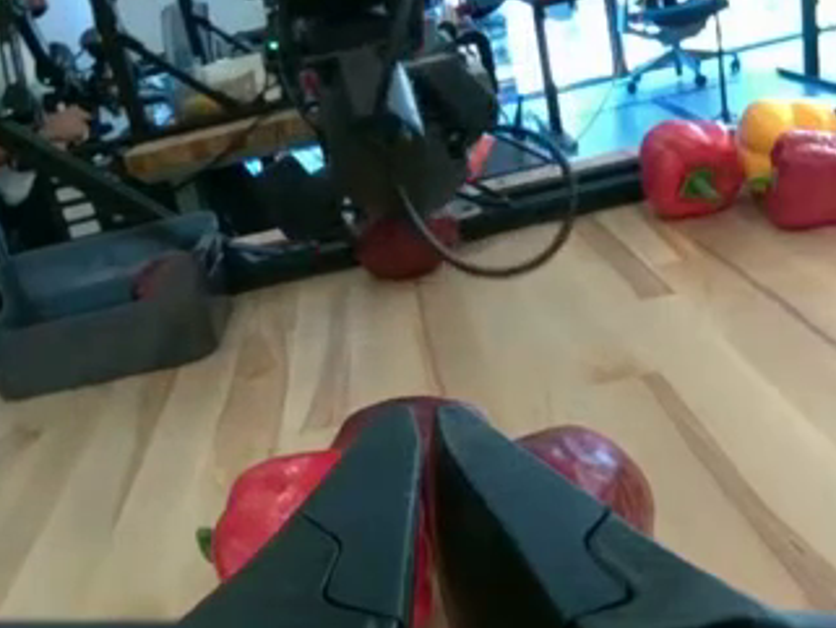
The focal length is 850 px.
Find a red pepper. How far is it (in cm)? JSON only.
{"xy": [826, 168], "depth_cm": 59.3}
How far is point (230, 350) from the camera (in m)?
0.655
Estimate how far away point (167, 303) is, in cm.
62.9
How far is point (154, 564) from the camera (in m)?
0.416
